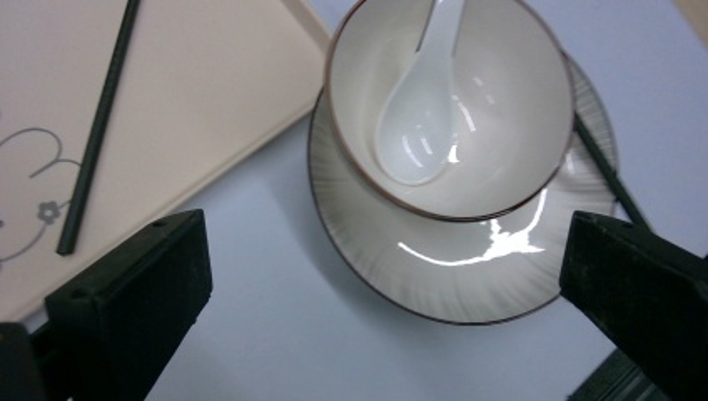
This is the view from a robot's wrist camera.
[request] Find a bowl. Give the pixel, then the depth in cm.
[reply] <491, 167>, 20.1 centimetres
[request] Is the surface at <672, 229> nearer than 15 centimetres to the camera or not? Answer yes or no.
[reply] no
